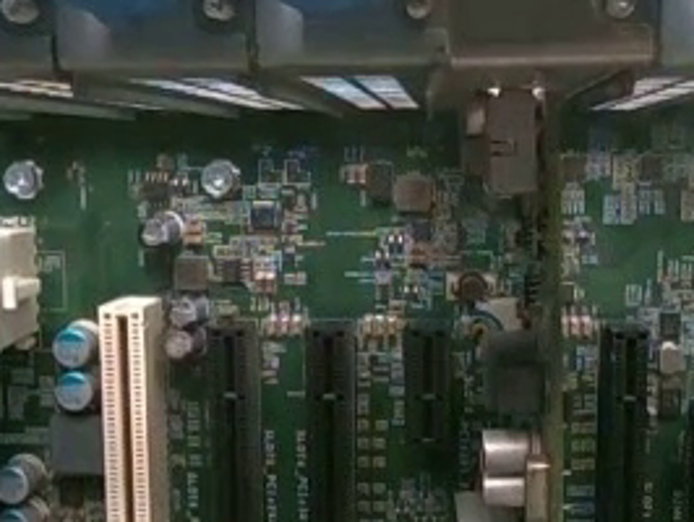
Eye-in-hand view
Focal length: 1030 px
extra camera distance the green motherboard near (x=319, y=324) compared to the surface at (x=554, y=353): 2.5 inches
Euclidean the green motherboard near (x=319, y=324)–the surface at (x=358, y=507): 1.6 inches
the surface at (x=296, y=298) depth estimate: 8.6 inches
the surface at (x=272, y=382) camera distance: 8.7 inches
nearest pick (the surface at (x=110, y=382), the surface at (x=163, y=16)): The surface at (x=163, y=16)
